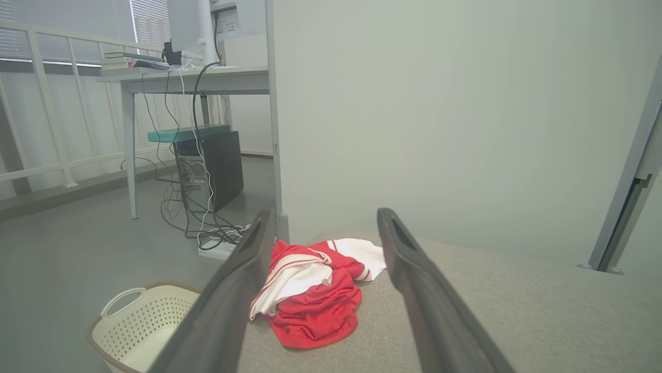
Prompt: Need depth of the garment located at 313,292 from the camera.
Response: 324 mm

Prompt: If I drew a straight line from the spot at 457,128 to the garment located at 313,292, how long would it be?
Response: 613 mm

Prompt: Judging from the image, how far is the spot at 578,109 from the spot at 382,341?
Response: 717 mm

Prompt: Estimate the distance between the camera and the spot at 511,268.
Response: 440 mm

Prompt: i need the depth for the spot at 122,338
Response: 688 mm

Prompt: Between the spot at 545,225 and the spot at 511,268, what's the distance?
Response: 366 mm

Prompt: Depth reading at the spot at 545,225?
Response: 679 mm

